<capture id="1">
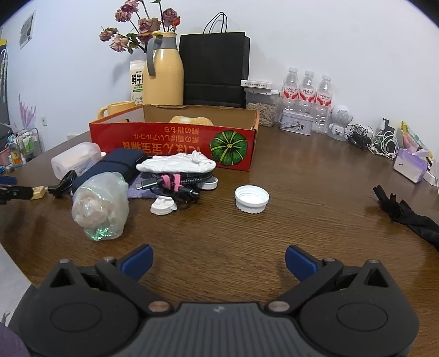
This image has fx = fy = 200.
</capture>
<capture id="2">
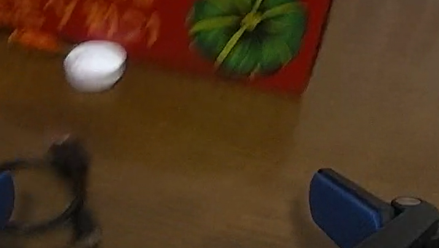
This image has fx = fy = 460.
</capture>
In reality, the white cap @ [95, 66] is 0.034 m wide.
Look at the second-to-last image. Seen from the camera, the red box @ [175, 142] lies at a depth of 0.322 m.
